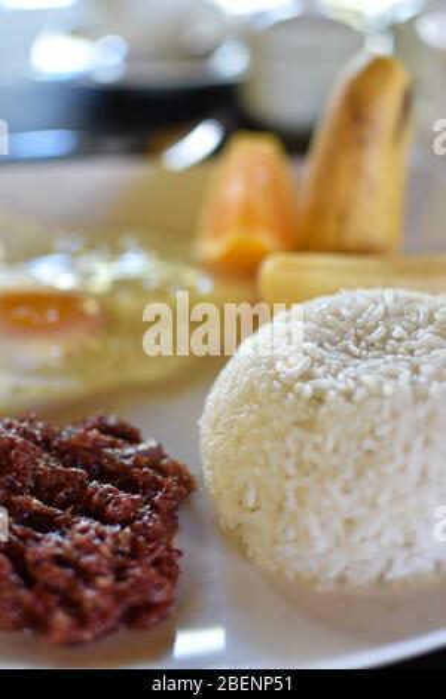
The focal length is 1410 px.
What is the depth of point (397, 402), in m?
0.510
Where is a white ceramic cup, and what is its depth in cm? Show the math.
Pixel: (295, 70)
Opposite edges: (254, 119), (335, 21)
Apparent size = sqrt((335 - 254)^2 + (119 - 21)^2) = 127 px
Real size ≈ 7.6 cm
Distance = focal length * real size / apparent size = 1410 * 7.6 / 127 = 84.4 cm
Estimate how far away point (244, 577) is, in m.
0.517
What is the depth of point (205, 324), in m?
0.641
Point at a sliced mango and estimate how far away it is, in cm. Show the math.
Pixel: (249, 205)
Opposite edges: (229, 272), (268, 134)
Apparent size = sqrt((268 - 229)^2 + (272 - 134)^2) = 143 px
Real size ≈ 7.1 cm
Distance = focal length * real size / apparent size = 1410 * 7.1 / 143 = 70.0 cm
